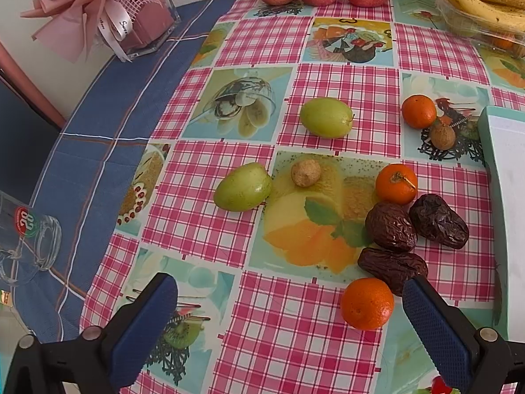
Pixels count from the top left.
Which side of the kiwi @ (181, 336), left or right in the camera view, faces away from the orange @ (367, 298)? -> left
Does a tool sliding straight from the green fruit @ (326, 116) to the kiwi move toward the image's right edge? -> no
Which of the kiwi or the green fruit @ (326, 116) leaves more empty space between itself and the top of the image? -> the kiwi
